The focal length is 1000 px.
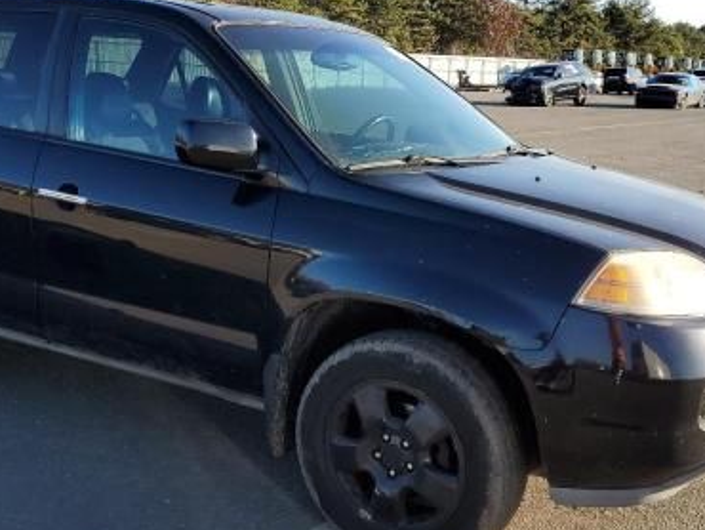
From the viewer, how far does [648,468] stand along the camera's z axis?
297 centimetres

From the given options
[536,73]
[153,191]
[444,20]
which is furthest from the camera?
[444,20]

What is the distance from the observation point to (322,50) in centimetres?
413

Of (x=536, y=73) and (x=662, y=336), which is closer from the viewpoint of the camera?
(x=662, y=336)

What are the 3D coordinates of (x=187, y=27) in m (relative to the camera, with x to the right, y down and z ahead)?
(-0.62, -0.90, 3.77)

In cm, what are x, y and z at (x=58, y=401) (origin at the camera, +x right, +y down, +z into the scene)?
(-136, 63, 455)

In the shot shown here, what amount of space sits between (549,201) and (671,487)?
100 centimetres

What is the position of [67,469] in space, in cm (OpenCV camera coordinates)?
(-110, 79, 382)

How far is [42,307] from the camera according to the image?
4011 millimetres

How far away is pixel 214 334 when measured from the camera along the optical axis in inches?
140

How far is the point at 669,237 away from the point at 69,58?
7.90 ft

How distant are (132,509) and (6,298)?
3.81 feet

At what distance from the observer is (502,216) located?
10.3 feet

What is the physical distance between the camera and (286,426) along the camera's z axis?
138 inches

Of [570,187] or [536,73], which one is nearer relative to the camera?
[570,187]

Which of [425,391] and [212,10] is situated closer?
[425,391]

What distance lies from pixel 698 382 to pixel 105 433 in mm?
2426

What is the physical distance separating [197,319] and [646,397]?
5.14 ft

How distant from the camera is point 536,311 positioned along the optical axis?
2933 millimetres

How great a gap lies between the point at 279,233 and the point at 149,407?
1546 mm

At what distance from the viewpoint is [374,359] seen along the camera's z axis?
3.17 m

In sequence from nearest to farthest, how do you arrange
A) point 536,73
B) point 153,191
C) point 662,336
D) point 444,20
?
point 662,336
point 153,191
point 536,73
point 444,20

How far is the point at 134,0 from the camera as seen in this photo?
3.99 meters
